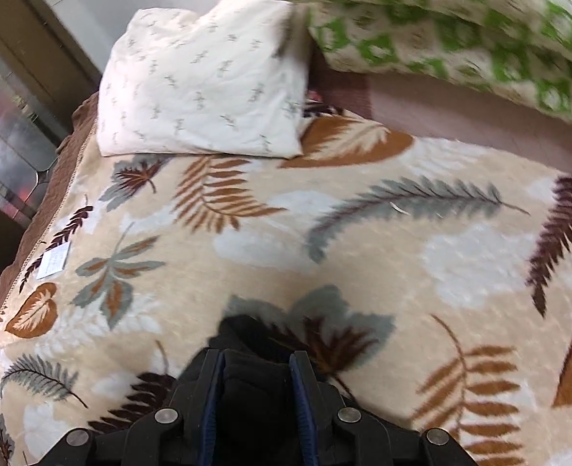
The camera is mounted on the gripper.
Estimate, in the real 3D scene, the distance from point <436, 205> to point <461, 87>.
around 15.7 cm
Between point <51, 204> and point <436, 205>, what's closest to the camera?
point <436, 205>
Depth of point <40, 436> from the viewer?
around 21.4 cm
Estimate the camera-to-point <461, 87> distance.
around 28.2 cm
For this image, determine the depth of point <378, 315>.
around 23.7 cm
